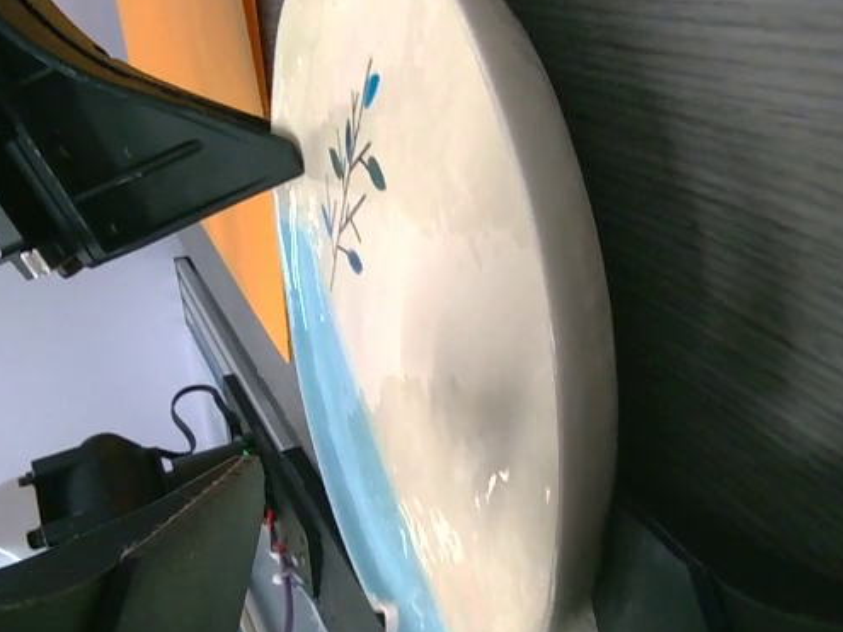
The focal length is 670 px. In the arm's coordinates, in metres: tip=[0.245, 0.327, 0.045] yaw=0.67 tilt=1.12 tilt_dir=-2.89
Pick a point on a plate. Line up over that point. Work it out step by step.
Plate: at (448, 293)
Where the gripper would land: (500, 449)
Gap right in the picture ≈ -0.027 m
Gap up in the picture ≈ 0.030 m
Picture right, in the arm's axes = (cos(yaw), sin(yaw)) = (cos(0.67), sin(0.67)) = (0.784, 0.621)
Picture up, in the arm's axes = (-sin(yaw), cos(yaw)) = (-0.621, 0.784)
Move = gap right × picture right + gap up × picture up = -0.027 × (0.784, 0.621) + 0.030 × (-0.621, 0.784) = (-0.040, 0.007) m
New position = tip + move = (0.245, 0.327) + (-0.040, 0.007) = (0.205, 0.334) m
Length of the move = √((-0.040)² + 0.007²) = 0.041 m
Lined up already (within 0.02 m)? 0.041 ≥ 0.02, so no
